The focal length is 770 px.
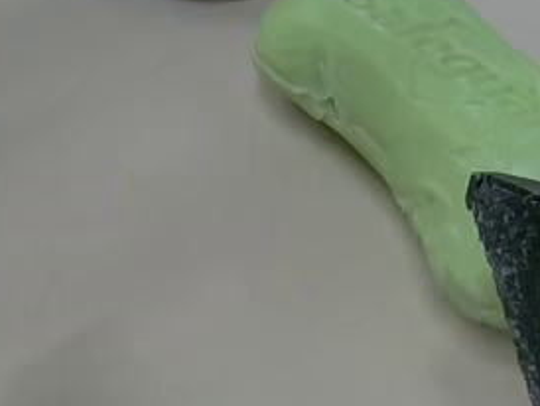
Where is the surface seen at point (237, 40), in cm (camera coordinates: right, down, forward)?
(-0.8, -4.0, 18.8)

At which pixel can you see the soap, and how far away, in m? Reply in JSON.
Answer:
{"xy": [470, 123], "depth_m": 0.140}

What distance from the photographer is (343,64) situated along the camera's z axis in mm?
152

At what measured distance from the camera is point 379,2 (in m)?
0.159

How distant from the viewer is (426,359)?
13.7cm

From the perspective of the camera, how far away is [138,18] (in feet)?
0.623

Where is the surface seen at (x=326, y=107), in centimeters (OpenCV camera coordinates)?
(1.1, -1.9, 15.9)

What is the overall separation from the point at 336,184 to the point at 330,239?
0.55 inches

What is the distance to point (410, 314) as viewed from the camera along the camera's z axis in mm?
143

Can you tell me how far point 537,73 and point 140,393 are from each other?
0.307 ft

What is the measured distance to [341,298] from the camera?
14.5cm

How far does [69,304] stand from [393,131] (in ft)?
0.218

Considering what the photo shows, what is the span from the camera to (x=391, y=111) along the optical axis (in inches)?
5.73

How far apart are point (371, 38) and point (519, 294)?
2.71 inches

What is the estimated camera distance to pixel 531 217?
3.72 inches
